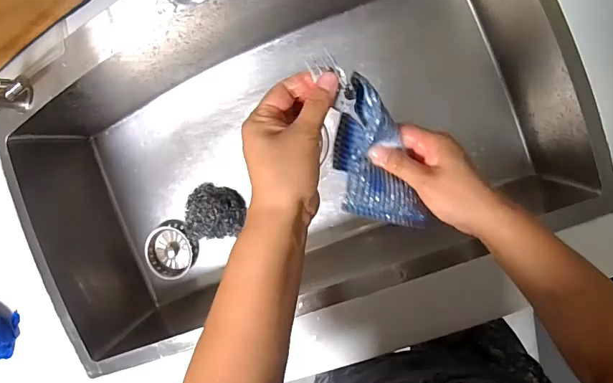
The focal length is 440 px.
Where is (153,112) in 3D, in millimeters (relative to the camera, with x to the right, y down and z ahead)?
(-262, -144, 723)

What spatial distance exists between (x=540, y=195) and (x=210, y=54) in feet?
1.789

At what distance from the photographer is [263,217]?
311 mm

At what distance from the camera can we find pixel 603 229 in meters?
0.410

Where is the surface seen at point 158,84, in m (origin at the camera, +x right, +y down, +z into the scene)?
(-0.236, -0.179, 0.668)

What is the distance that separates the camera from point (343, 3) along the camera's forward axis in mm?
617

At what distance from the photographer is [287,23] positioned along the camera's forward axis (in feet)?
2.084

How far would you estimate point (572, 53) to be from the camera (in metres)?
0.406

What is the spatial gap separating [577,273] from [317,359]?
0.303 m

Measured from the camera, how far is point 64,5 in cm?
46.0

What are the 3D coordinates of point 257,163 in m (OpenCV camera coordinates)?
(-0.036, -0.021, 0.322)

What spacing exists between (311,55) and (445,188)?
1.257 ft

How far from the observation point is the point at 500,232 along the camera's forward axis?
332 millimetres

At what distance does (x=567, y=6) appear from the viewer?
398 mm

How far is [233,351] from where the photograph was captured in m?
0.286
